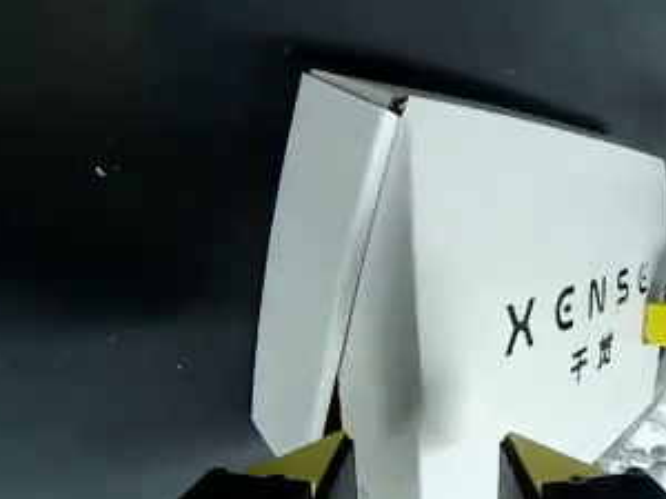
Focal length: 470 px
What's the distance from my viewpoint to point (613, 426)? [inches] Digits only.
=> 7.3
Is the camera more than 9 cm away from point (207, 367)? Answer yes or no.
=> Yes
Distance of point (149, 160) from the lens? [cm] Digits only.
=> 11.7
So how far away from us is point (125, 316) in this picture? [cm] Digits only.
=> 13.6
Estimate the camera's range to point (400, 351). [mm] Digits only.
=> 111
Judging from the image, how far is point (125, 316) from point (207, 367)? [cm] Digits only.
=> 4.2
